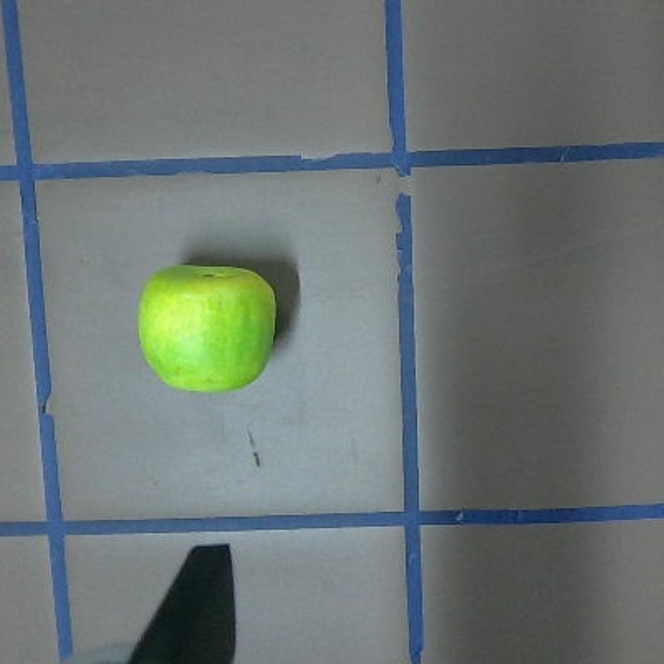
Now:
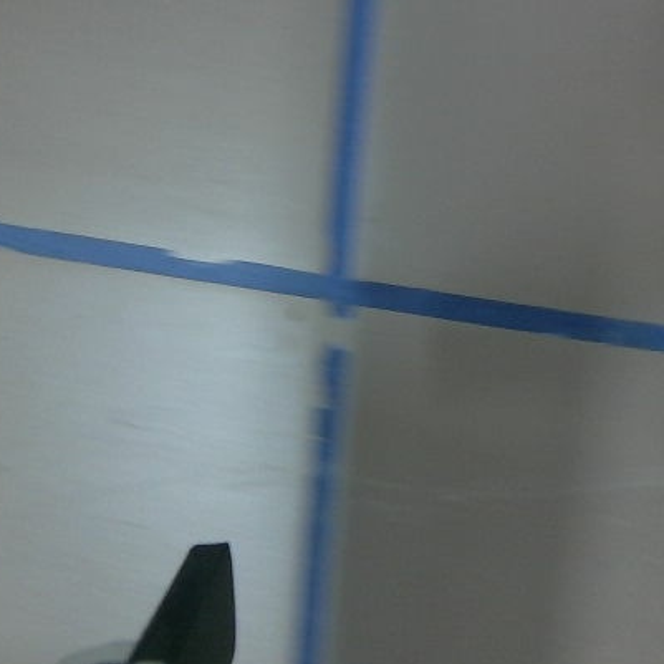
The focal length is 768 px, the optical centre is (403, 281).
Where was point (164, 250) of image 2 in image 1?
[293, 155]
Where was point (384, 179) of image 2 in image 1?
[415, 89]
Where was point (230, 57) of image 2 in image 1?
[314, 34]
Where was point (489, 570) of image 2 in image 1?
[516, 314]
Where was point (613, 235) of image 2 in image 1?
[552, 98]
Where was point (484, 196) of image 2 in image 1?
[473, 89]
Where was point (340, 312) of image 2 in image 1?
[403, 173]
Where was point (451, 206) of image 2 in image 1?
[455, 98]
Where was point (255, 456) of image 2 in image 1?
[366, 269]
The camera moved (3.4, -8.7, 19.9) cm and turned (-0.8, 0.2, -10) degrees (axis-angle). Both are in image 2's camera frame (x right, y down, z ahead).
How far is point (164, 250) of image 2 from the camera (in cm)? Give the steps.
In image 1: (293, 155)
Lens distortion: small
Without the rotation = (293, 155) rotated by (0.8, -0.2, 10) degrees = (315, 126)
Shift in x = 315 − 164 = 151 px
Pixels from centre = 315 − 403 = -88 px
Depth = (focal length × move right − pixels from centre × move ahead) / shift = (768 × 3.4 − (-88) × 19.9) / 151 = (2611.2 − (-1751.2)) / 151 = 4362.4 / 151 = 28.9 cm
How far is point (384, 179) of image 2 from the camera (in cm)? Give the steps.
In image 1: (415, 89)
Lens distortion: small
Without the rotation = (415, 89) rotated by (0.8, -0.2, 10) degrees = (447, 82)
Shift in y = 82 − 179 = -97 px
Pixels from centre = 82 − 281 = -199 px
Depth = (focal length × move down − pixels from centre × move ahead) / shift = (768 × (-8.7) − (-199) × 19.9) / (-97) = (-6681.6 − (-3960.1)) / (-97) = -2721.5 / (-97) = 28.1 cm
